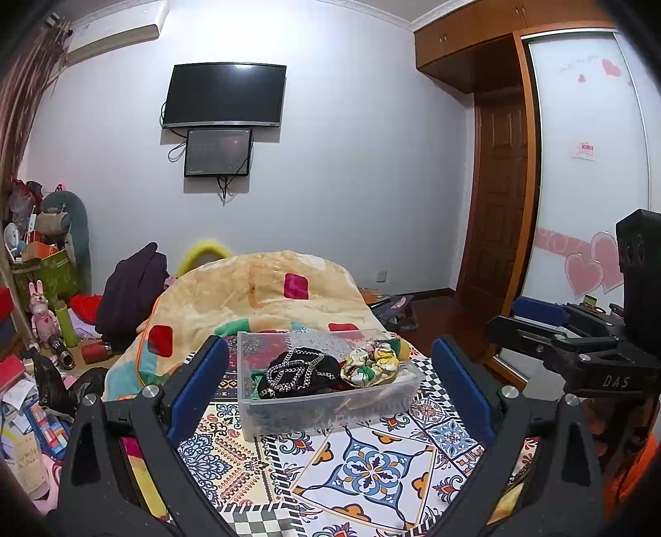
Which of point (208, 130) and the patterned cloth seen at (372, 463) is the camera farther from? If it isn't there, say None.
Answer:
Point (208, 130).
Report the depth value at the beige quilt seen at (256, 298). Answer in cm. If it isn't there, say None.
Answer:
76.3 centimeters.
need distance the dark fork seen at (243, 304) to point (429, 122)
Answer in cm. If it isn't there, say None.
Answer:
None
